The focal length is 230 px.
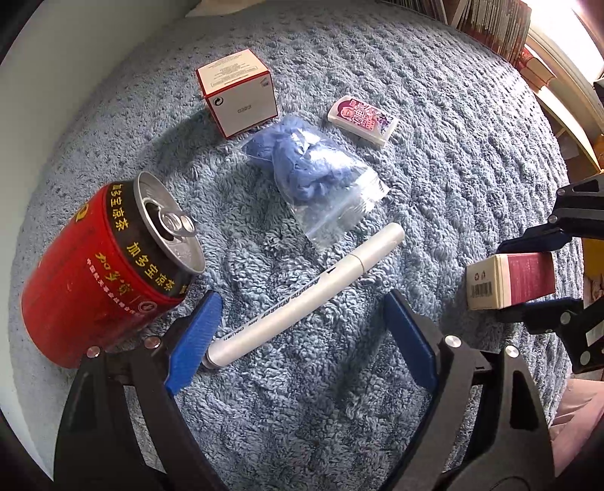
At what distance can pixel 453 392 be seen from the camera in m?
0.040

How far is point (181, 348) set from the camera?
67mm

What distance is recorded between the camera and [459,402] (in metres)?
0.037

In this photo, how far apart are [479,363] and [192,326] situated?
10.5cm

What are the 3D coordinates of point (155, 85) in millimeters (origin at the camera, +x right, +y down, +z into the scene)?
(-133, -136, 144)

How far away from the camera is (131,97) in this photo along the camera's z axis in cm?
14.0

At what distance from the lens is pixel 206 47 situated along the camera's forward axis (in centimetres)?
15.8

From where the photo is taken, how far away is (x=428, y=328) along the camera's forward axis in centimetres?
7.3

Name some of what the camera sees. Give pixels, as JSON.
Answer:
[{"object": "small pink packet", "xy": [362, 116]}, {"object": "white marker", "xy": [302, 299]}, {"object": "blue fluffy blanket", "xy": [433, 124]}, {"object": "white-and-red box", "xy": [237, 99]}, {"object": "red drink can", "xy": [102, 272]}]

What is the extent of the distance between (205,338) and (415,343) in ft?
0.277

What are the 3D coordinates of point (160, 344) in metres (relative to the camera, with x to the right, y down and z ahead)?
(-0.050, 0.038, 0.065)

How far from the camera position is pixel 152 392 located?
1.76 inches

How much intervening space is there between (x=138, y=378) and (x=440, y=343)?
9.9cm

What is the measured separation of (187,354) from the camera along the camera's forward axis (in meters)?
0.069
